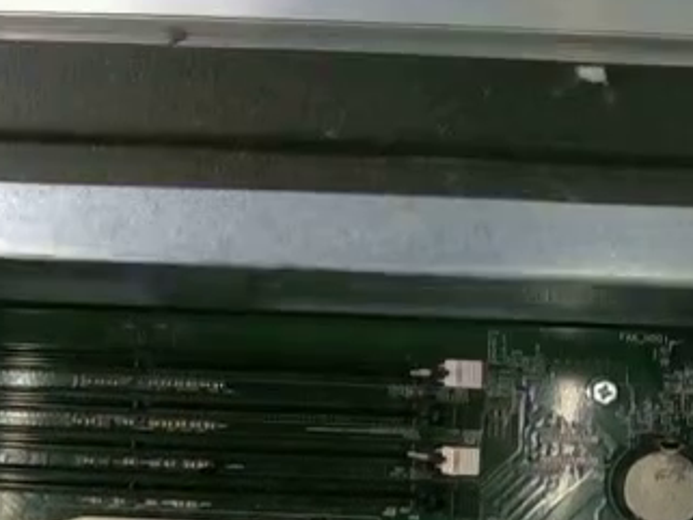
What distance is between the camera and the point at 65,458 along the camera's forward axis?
0.21m

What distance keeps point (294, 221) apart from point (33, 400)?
159 millimetres

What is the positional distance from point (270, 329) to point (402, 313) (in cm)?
3.3

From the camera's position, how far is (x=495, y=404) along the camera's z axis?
8.79 inches

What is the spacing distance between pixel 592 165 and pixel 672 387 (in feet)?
0.56

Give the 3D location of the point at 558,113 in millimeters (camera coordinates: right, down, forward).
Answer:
(18, -12, 76)

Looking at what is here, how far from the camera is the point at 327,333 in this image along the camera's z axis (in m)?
0.22

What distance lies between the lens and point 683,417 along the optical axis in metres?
0.23

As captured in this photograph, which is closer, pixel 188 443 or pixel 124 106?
pixel 124 106

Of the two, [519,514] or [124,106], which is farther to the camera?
[519,514]

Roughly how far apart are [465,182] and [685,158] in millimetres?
19

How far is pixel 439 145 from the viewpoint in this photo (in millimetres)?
75

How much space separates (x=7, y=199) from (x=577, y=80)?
0.05 metres

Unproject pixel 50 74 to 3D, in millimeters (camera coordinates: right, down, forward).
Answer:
(-25, -16, 71)

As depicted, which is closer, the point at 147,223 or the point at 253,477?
the point at 147,223

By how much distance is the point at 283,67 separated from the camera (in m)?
0.07

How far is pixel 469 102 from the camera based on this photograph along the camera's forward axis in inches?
2.96

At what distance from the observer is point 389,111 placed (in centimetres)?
7.4

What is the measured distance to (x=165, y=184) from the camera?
0.07 metres

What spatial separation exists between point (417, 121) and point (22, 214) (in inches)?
1.35

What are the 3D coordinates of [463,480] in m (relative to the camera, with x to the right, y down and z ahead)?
(0.028, 0.054, 0.210)
